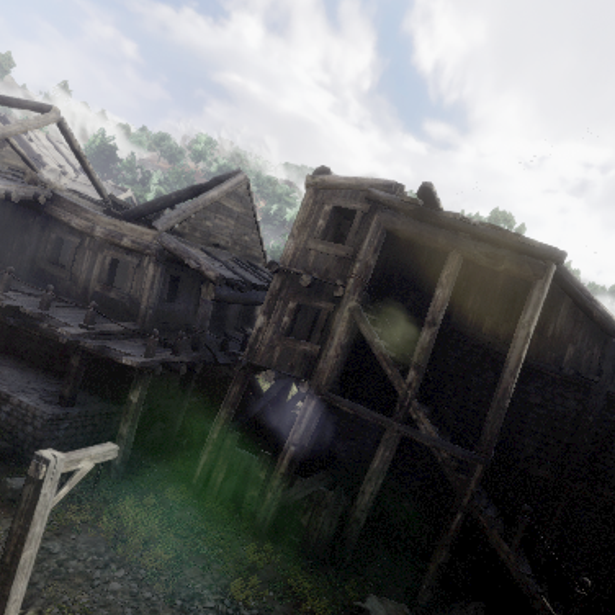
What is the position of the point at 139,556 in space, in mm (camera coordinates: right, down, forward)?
(-3883, 5876, 12045)

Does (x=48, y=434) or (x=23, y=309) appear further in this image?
(x=23, y=309)

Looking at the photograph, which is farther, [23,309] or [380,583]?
[23,309]

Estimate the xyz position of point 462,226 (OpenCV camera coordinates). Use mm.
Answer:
(3986, -2006, 13321)

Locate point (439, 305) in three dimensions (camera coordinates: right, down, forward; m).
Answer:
(3.47, -0.02, 13.42)

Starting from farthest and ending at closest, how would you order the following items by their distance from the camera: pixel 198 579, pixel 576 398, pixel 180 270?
pixel 180 270 > pixel 576 398 > pixel 198 579

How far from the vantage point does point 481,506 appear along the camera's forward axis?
12.4 m

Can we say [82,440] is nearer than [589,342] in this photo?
No

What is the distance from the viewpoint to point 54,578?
10.9m

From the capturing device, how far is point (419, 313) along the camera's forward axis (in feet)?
51.7

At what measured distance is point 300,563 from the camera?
43.1 feet

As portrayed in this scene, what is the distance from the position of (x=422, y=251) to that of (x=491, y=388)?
15.1 feet

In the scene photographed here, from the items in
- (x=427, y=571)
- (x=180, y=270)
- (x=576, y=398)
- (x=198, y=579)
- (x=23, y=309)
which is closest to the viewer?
(x=198, y=579)

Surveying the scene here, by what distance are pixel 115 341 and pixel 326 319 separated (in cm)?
625

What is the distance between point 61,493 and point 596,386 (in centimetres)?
1331

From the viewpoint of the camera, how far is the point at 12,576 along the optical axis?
7033 mm

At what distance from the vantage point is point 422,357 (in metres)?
13.4

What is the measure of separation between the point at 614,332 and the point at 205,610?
1272 cm

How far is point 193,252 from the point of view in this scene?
17206 millimetres

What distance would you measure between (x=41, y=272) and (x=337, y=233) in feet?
33.2

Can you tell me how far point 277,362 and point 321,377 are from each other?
4.62 ft

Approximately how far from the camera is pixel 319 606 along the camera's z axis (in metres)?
11.7

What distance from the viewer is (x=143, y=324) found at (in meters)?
17.2
